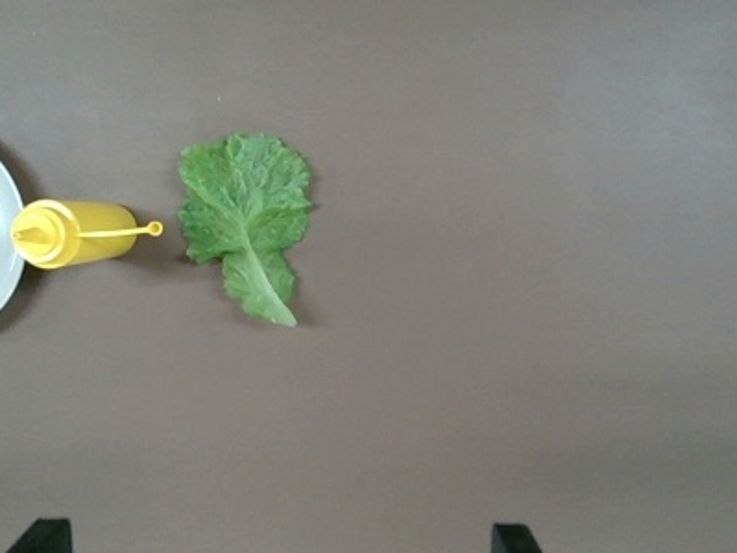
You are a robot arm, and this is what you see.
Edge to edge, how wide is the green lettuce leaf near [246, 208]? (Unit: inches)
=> To grasp the green lettuce leaf near [246, 208], the gripper must open about 4.1 in.
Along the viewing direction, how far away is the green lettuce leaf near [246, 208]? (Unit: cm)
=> The green lettuce leaf near [246, 208] lies at roughly 61.0 cm from the camera.
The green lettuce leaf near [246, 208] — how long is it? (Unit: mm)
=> Lengthwise, the green lettuce leaf near [246, 208] comes in at around 151 mm.
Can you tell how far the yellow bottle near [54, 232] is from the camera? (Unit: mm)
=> The yellow bottle near [54, 232] appears at a camera distance of 478 mm.
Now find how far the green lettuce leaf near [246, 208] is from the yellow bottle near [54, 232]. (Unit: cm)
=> The Euclidean distance from the yellow bottle near [54, 232] to the green lettuce leaf near [246, 208] measures 17.6 cm.
